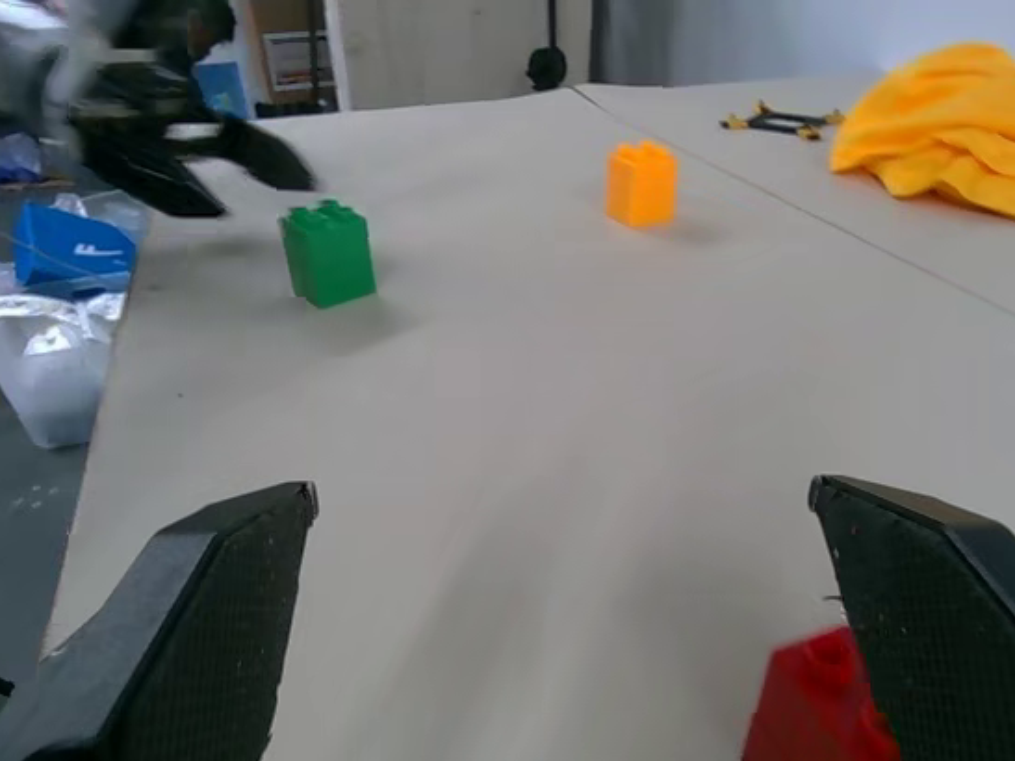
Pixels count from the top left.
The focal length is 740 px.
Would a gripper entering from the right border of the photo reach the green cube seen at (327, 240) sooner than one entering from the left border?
No
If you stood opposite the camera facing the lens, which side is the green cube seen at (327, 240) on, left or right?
Right
